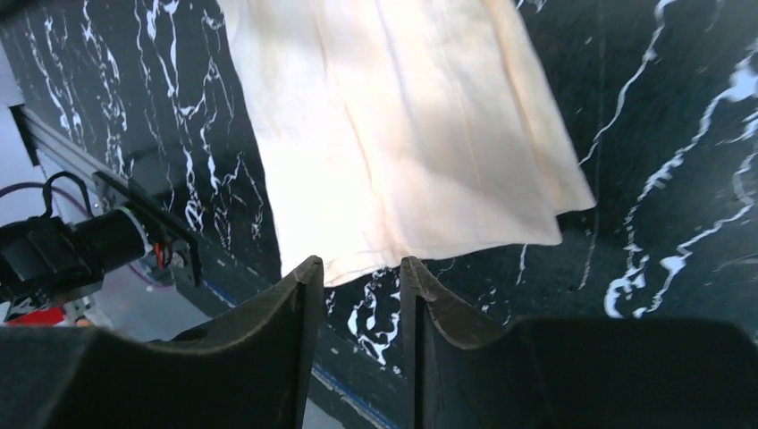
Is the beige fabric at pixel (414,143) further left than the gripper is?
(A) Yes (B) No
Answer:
(B) No
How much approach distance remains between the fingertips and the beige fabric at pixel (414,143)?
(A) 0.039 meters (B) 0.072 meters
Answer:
(B) 0.072 meters
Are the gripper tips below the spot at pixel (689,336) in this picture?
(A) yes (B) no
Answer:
(B) no
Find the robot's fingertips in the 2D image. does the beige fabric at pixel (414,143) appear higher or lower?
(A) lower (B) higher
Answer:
(B) higher
